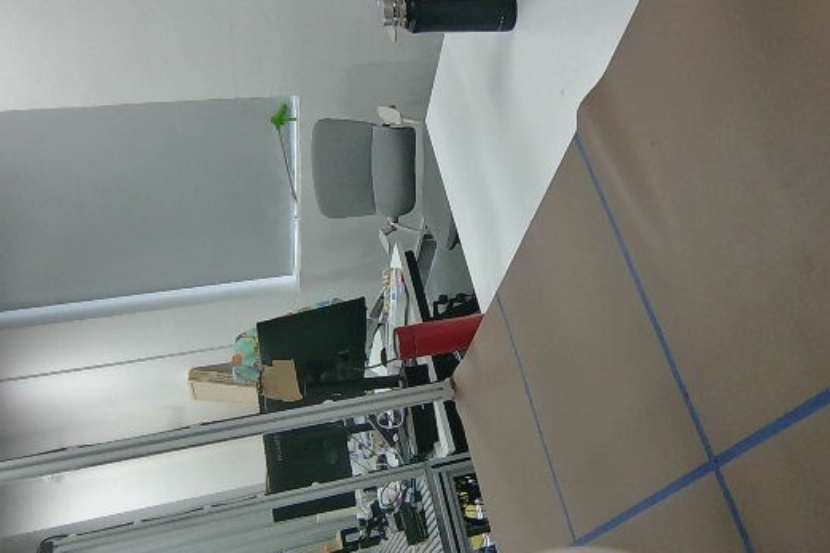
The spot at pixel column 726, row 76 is 0 mm above the work surface.
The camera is 397 mm above the work surface.
